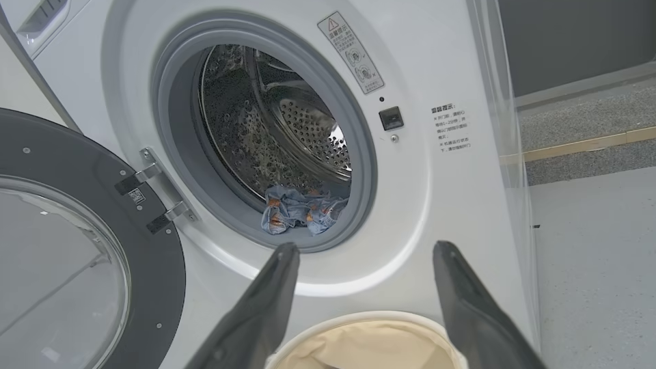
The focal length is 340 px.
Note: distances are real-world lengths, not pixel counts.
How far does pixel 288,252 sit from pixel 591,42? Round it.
Approximately 1.34 m.
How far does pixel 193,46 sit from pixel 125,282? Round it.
Approximately 0.36 m.
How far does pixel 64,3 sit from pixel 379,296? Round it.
Approximately 0.57 m.
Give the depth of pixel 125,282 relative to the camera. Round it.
Approximately 0.54 m.
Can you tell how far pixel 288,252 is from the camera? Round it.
Approximately 0.10 m.
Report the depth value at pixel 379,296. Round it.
Approximately 0.52 m.
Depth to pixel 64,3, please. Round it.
Approximately 0.45 m.
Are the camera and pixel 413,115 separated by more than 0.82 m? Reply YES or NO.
NO.
